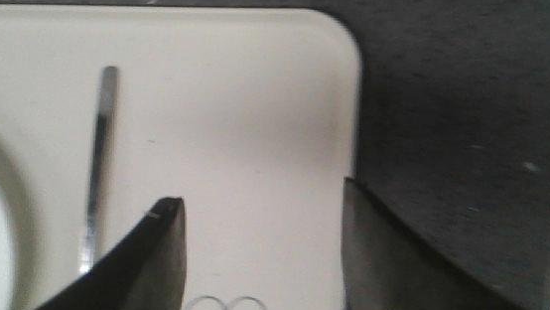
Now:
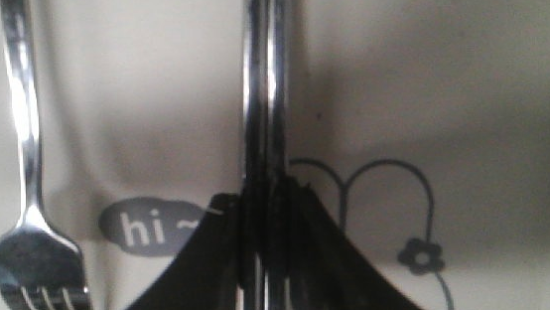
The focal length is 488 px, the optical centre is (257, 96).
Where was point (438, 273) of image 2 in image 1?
out of view
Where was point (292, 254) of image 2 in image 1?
on the gripper
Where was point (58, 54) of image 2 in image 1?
[106, 244]
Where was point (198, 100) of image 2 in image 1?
hidden
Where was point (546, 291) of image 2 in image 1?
out of view
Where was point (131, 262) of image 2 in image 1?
out of view
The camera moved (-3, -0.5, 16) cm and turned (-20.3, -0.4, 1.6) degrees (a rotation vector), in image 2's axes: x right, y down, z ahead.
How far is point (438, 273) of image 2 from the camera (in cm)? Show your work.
Same point in image 1: out of view, so can't triangulate
Depth by eye ≈ 13.2 cm
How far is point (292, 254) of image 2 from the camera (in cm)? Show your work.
Same point in image 1: it moves with the camera, so can't triangulate
Depth by eye ≈ 10.5 cm
